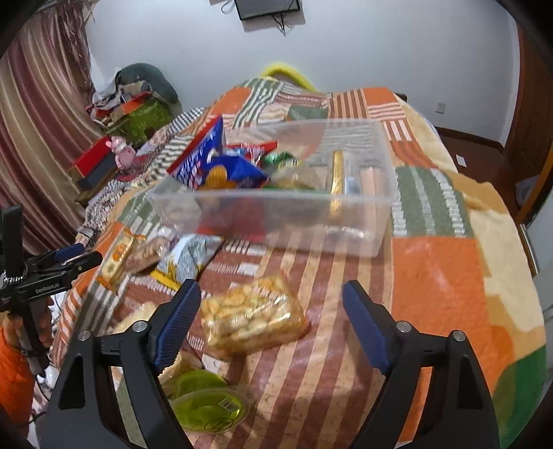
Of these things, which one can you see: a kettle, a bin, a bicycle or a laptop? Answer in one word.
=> Bin
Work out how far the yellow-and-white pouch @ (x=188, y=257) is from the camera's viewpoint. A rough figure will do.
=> 207 millimeters
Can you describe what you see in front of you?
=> I see a bed with a striped, patchwork-style cover, and a clear plastic bin on it holding several colourful items. More packets and a green object lie in front of the bin, between my black gripper fingers. Another black gripper is at the left, near a person's hand, with curtains and a pile of things behind it.
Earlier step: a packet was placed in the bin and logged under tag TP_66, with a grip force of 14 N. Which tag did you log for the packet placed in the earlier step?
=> Tag TP_66
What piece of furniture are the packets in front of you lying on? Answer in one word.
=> Bed
